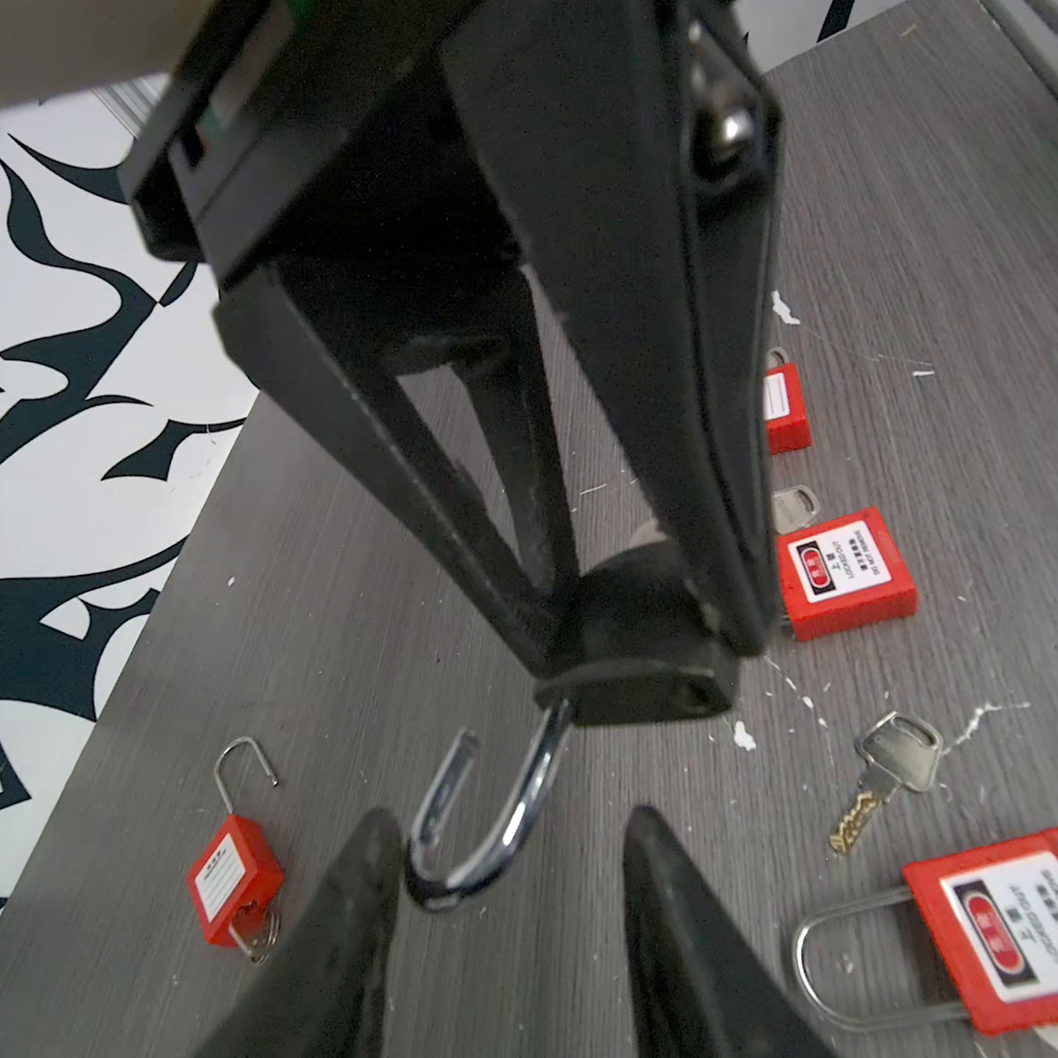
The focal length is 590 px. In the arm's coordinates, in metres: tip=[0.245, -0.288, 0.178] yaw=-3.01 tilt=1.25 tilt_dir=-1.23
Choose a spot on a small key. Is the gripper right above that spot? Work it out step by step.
Small key: pixel (898, 751)
Where the gripper would land: (760, 958)
Error right in the picture ≈ 0.065 m
Error up in the picture ≈ 0.053 m
Picture right, in the arm's axes = (cos(yaw), sin(yaw)) = (cos(-3.01), sin(-3.01)) = (-0.991, -0.131)
Picture up, in the arm's axes = (-sin(yaw), cos(yaw)) = (0.131, -0.991)
Move = error right × picture right + error up × picture up = 0.065 × (-0.991, -0.131) + 0.053 × (0.131, -0.991) = (-0.057, -0.061) m
New position = tip + move = (0.245, -0.288) + (-0.057, -0.061) = (0.188, -0.349) m
Distance to move = √((-0.057)² + (-0.061)²) = 0.083 m
Lined up (within 0.02 m)? 0.083 ≥ 0.02, so no
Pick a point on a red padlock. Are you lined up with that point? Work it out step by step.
Red padlock: pixel (234, 875)
Where the gripper would land: (760, 958)
Error right in the picture ≈ -0.250 m
Error up in the picture ≈ 0.046 m
Picture right, in the arm's axes = (cos(yaw), sin(yaw)) = (cos(-3.01), sin(-3.01)) = (-0.991, -0.131)
Picture up, in the arm's axes = (-sin(yaw), cos(yaw)) = (0.131, -0.991)
Move = error right × picture right + error up × picture up = -0.250 × (-0.991, -0.131) + 0.046 × (0.131, -0.991) = (0.254, -0.013) m
New position = tip + move = (0.245, -0.288) + (0.254, -0.013) = (0.499, -0.301) m
Distance to move = √(0.254² + (-0.013)²) = 0.254 m
Lined up (within 0.02 m)? 0.254 ≥ 0.02, so no
